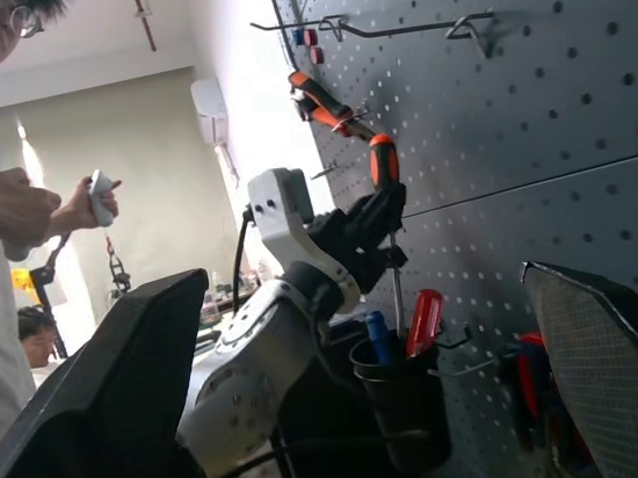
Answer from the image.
### Is it more than 40 centimetres from the camera to the point at (527, 41)?
No.

### Say how much deeper the point at (436, 425) sits than the point at (548, 287). A rough figure will do.
It's 32 centimetres farther away.

### Length of the straight line joining the point at (548, 287) and the point at (436, 425)? A rough figure will do.
Approximately 36 centimetres.

### Check which of the point at (535, 239) and the point at (411, 129) is farther from the camera.
I'd go with the point at (411, 129).

### Under 23 centimetres from the camera, the point at (506, 461)?
No.

